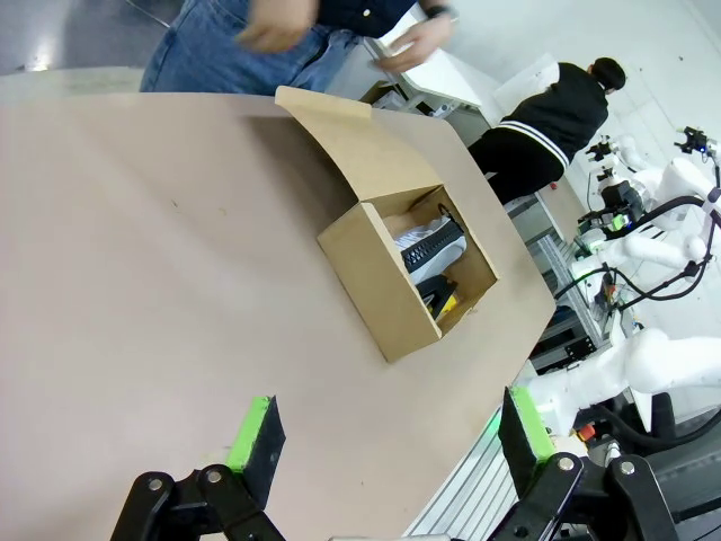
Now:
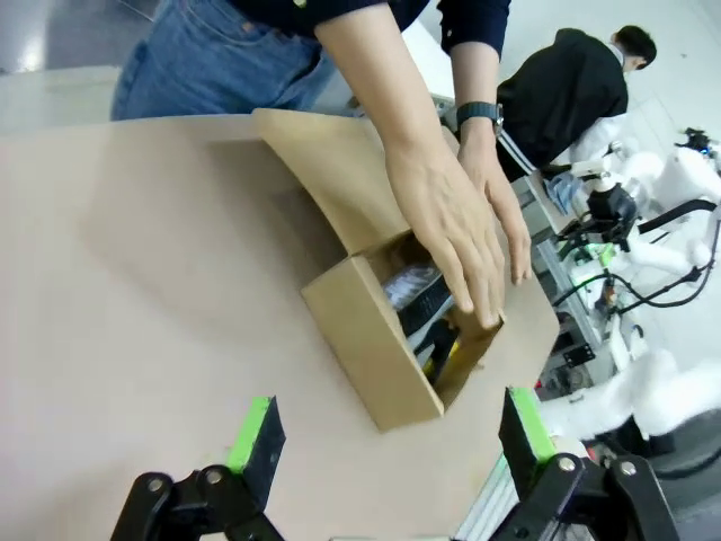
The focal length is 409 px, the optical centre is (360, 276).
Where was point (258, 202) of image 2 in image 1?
[280, 164]
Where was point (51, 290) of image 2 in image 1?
[104, 214]
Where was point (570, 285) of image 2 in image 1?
[570, 279]
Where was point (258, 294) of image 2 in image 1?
[280, 236]
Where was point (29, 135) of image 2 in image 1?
[85, 95]
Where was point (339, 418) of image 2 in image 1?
[350, 347]
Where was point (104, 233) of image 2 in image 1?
[150, 175]
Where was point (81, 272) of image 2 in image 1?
[131, 203]
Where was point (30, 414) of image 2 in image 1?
[78, 312]
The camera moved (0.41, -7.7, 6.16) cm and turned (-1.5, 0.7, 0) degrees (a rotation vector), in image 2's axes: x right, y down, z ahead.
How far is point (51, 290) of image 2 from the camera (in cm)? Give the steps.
In image 1: (104, 214)
Lens distortion: too large to triangulate
Depth by eye ≈ 26.1 cm
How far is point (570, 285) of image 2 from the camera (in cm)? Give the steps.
In image 1: (570, 279)
Lens distortion: too large to triangulate
Depth by eye ≈ 172.2 cm
